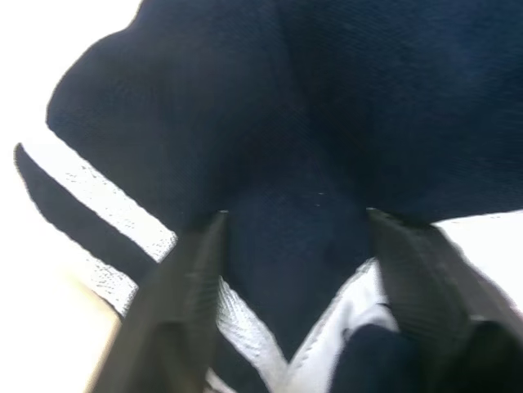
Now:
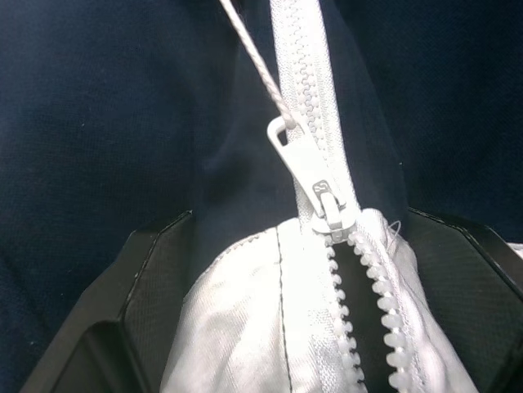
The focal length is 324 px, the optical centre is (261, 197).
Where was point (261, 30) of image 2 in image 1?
out of view
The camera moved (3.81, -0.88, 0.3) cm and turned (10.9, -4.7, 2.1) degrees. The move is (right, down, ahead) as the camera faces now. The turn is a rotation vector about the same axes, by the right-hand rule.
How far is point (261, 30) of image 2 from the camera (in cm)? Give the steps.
Same point in image 1: out of view, so can't triangulate
Depth by eye ≈ 9.8 cm
